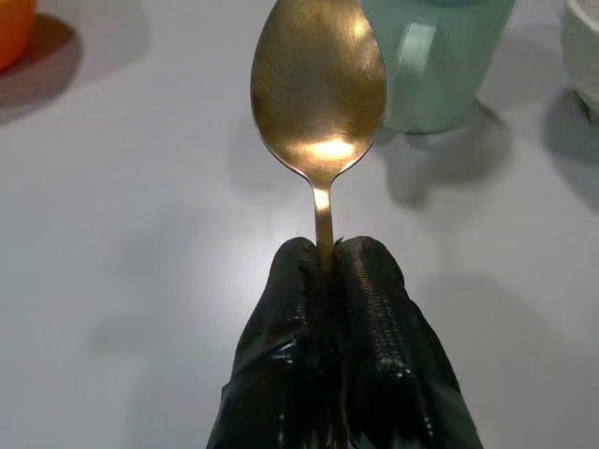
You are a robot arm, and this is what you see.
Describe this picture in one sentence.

A black gripper holds a gold spoon above a pale surface, with a light green mug, part of a white object and part of an orange object near the top edge.

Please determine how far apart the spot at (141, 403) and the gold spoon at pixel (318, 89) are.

12.5 cm

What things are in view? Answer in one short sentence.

There is a gold spoon, a green mug, part of a white object, part of an orange object and a black gripper.

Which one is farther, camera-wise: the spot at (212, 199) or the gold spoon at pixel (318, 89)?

the spot at (212, 199)

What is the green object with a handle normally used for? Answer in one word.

Drinking

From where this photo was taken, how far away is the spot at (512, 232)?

17.3 cm

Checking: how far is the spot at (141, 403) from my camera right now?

13.6 cm

